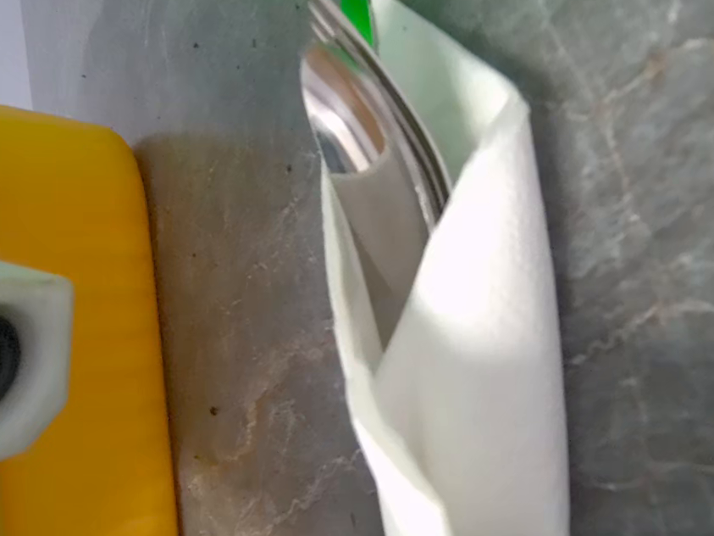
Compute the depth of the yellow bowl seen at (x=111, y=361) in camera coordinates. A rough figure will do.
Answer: 27 cm
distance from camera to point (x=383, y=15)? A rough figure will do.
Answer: 12 cm
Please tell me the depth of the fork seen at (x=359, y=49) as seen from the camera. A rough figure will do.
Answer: 11 cm
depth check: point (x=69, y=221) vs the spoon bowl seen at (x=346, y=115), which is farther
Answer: point (x=69, y=221)
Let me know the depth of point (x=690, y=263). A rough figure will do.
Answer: 7 cm
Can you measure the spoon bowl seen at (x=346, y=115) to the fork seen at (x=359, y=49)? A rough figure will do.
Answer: 1 cm
